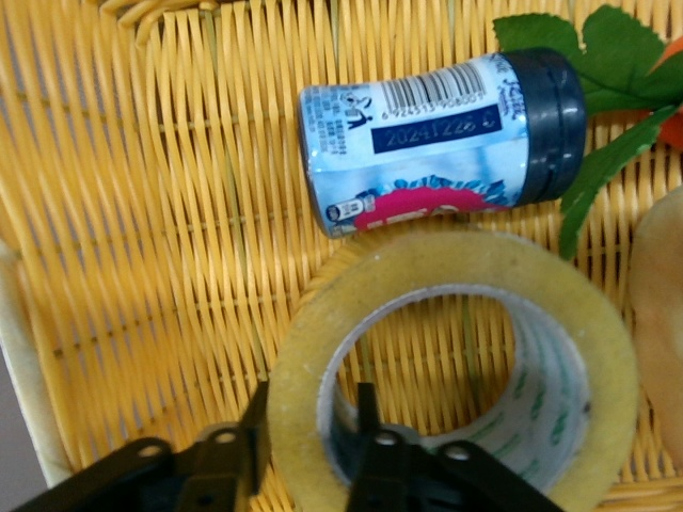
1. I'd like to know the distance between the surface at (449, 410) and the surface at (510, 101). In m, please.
0.125 m
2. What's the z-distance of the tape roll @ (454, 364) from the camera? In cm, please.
17.5 cm
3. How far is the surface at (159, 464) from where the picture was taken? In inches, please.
4.2 in
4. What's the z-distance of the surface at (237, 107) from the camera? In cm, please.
15.6 cm
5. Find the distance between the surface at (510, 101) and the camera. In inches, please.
4.4 in
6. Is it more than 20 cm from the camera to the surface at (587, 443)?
No
